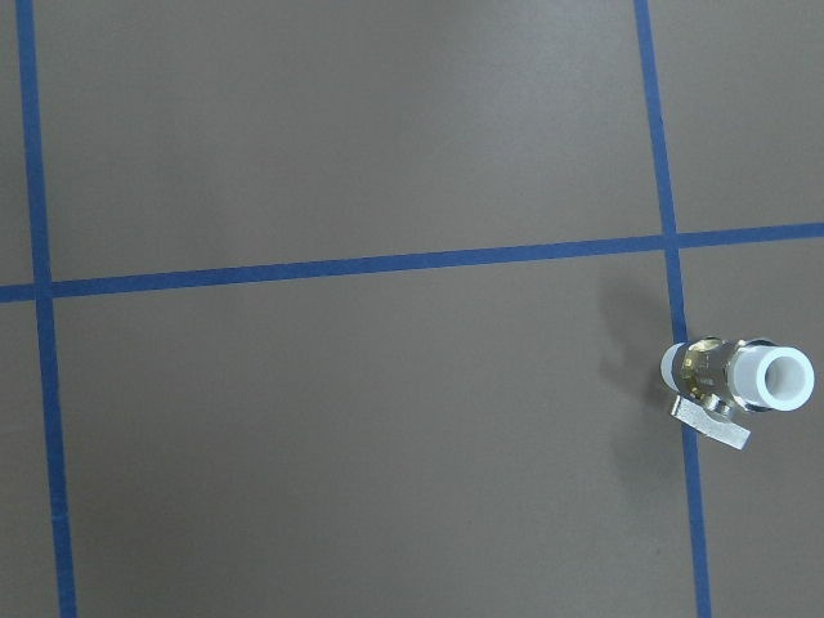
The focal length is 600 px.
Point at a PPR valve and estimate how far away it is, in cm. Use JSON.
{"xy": [719, 379], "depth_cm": 33.2}
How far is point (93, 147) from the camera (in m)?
0.37
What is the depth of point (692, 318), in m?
0.40
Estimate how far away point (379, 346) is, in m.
0.38
